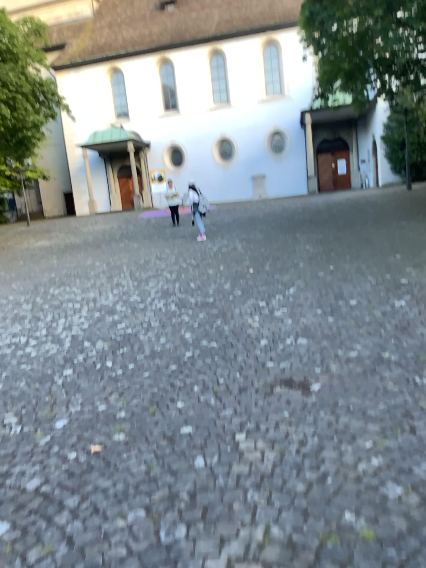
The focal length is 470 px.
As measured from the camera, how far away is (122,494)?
2285 mm

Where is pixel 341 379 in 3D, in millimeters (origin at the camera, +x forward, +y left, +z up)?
(3453, -956, -749)

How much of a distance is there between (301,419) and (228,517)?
3.30 ft

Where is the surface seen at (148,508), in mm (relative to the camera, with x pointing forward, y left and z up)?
(2158, 292, -1061)

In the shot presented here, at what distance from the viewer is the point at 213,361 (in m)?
4.14

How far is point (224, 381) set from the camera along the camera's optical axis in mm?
3664

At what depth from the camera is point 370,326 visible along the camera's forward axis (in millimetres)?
4512

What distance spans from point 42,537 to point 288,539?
106 centimetres

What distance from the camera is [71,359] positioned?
4.68 m

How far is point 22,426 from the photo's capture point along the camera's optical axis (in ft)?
10.7

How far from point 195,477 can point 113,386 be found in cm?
163

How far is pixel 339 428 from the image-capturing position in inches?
107

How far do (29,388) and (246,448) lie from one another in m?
2.28

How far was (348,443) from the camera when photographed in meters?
2.55

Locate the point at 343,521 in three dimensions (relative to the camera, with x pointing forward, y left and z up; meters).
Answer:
(1.92, -0.54, -1.00)

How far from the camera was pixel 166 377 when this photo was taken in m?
3.90
